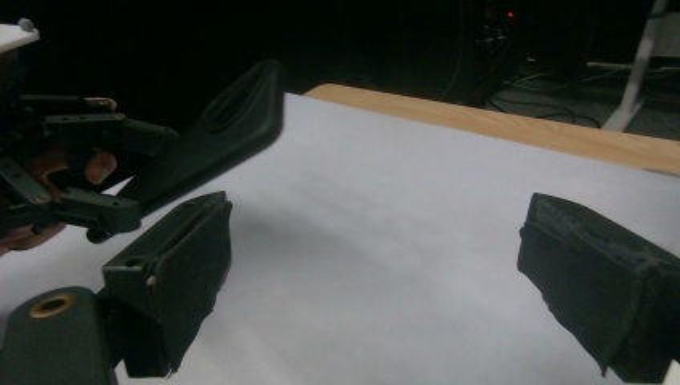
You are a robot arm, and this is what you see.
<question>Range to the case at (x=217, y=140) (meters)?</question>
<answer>0.203 m or so.</answer>
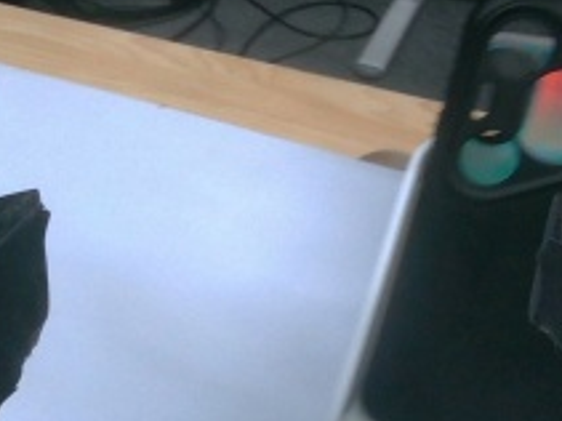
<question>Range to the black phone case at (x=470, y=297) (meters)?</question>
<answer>0.206 m or so.</answer>
